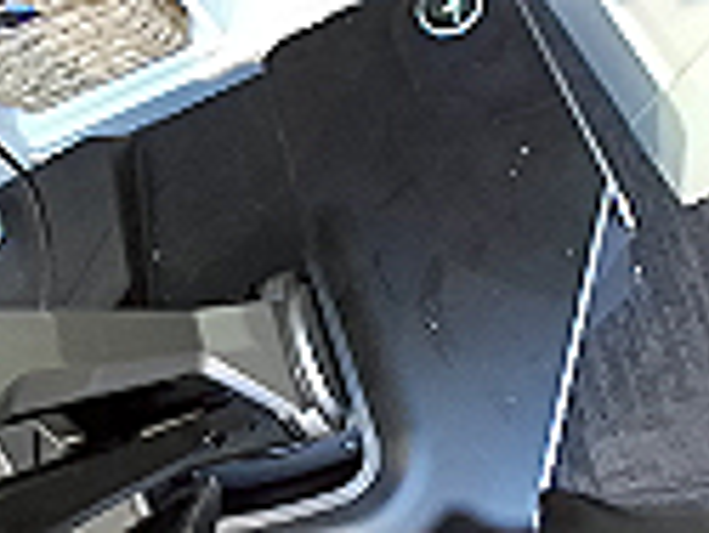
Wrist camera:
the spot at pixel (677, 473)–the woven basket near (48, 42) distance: 95.2 cm
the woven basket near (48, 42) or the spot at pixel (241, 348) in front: The spot at pixel (241, 348)
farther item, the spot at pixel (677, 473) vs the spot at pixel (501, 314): The spot at pixel (677, 473)
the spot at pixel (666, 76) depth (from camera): 49.7 cm
